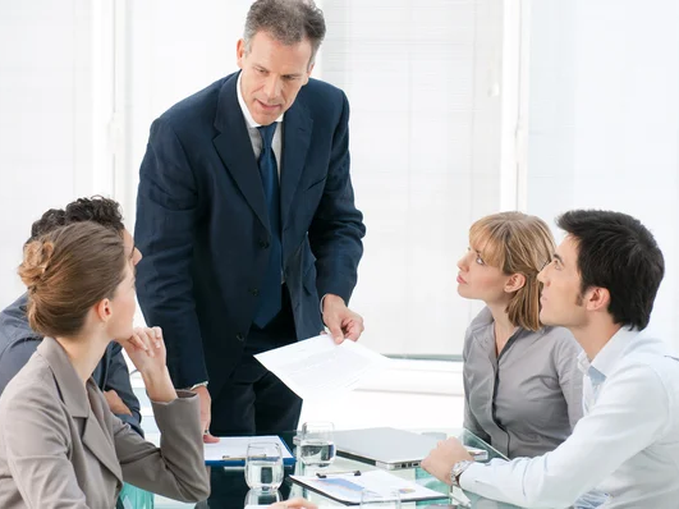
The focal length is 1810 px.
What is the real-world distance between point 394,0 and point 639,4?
43.1 inches

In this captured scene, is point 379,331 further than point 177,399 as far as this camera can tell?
Yes

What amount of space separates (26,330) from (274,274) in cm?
132

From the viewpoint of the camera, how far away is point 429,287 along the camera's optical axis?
8.21 m

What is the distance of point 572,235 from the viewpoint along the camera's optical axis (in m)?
4.01

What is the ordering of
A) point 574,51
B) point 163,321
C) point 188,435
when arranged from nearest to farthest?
point 188,435, point 163,321, point 574,51

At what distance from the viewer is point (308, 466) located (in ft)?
13.1

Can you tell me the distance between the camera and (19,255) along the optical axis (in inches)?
344

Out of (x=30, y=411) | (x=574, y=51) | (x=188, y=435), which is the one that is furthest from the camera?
(x=574, y=51)

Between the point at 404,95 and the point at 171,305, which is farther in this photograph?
the point at 404,95

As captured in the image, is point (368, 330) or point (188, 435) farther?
point (368, 330)

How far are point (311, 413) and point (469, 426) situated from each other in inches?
124

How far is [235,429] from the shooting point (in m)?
4.73

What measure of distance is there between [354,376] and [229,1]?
4331 mm

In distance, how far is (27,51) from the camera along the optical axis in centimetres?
858

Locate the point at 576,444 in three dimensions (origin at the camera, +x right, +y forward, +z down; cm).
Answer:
(46, 355, 37)

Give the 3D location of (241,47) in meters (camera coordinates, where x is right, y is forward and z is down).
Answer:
(-0.24, 4.44, -0.51)

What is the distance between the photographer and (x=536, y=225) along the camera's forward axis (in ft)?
16.8

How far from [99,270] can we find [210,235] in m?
1.54

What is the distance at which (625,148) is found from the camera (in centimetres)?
773

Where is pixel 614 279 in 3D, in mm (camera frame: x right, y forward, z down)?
(580, 3826, 53)

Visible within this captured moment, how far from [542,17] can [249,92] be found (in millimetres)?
3580

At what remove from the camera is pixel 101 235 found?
3.18 m
